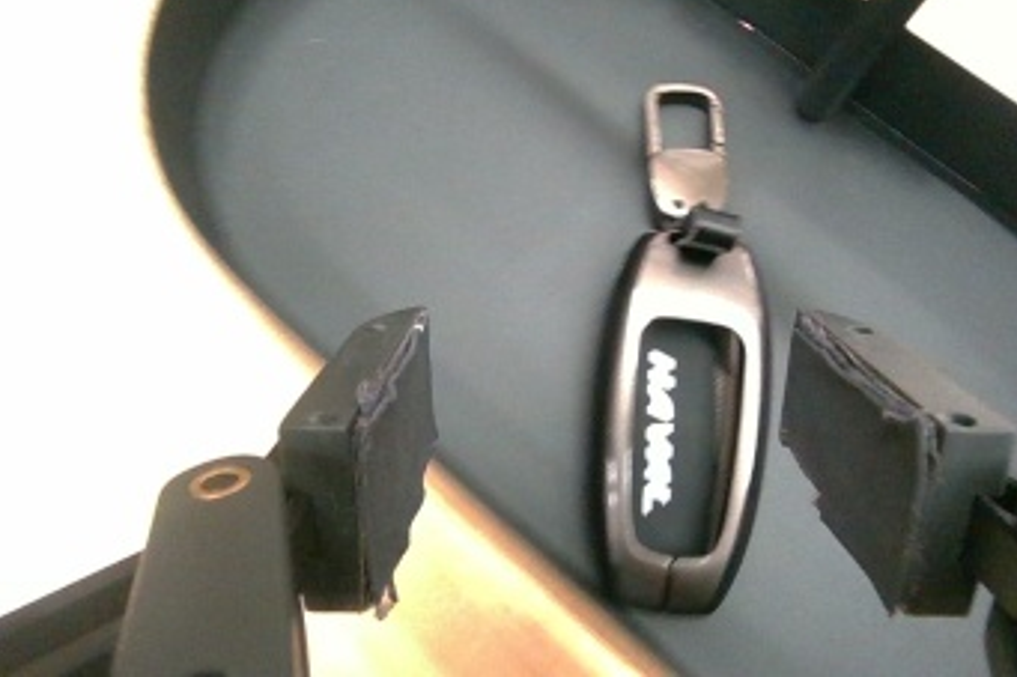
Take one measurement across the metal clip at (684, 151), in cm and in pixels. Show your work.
Physical size ~ 2.1 cm
Endpoints: (649, 153), (724, 149)
Size in the image = sqrt((724 - 649)**2 + (153 - 149)**2) = 75 px
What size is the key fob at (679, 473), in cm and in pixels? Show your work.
Physical size ~ 8.2 cm
Endpoints: (670, 611), (695, 259)
Size in the image = sqrt((695 - 670)**2 + (611 - 259)**2) = 353 px
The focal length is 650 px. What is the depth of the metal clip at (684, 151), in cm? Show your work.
Depth = focal length * physical size / size in the image = 650 * 2.1 / 75 = 18.2 cm
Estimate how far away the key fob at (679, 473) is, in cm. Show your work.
Depth = focal length * physical size / size in the image = 650 * 8.2 / 353 = 15.1 cm
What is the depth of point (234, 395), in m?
0.163
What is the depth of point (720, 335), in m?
0.157
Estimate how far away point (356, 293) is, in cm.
17.1
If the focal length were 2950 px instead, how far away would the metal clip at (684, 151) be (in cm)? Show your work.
Depth = focal length * physical size / size in the image = 2950 * 2.1 / 75 = 82.6 cm
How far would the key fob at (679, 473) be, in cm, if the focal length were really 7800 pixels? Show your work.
Depth = focal length * physical size / size in the image = 7800 * 8.2 / 353 = 181.2 cm
